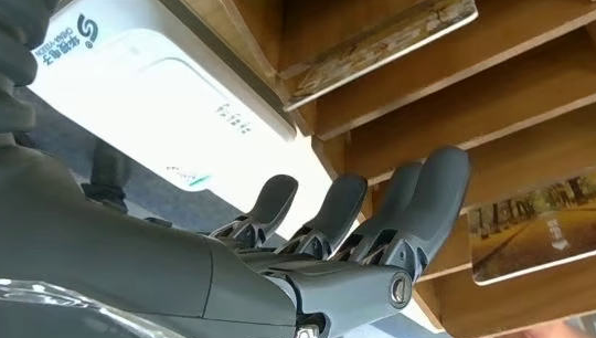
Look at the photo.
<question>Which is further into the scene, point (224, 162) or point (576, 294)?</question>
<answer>point (224, 162)</answer>
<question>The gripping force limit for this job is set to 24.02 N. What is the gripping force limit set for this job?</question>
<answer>24.02 N</answer>
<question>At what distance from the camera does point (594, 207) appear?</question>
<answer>about 136 mm</answer>
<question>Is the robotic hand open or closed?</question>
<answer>The robotic hand is open, with its fingers extended.</answer>
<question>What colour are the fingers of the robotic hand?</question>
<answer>The fingers of the robotic hand are dark grey.</answer>
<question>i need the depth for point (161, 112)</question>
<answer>about 247 mm</answer>
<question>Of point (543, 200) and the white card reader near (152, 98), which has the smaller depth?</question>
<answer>point (543, 200)</answer>
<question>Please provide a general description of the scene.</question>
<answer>A dark grey robotic hand extends across the lower part of the view, beside a white device bearing a logo and printed text. On the right is a wooden structure with several parallel slats, which holds cards printed with pictures.</answer>
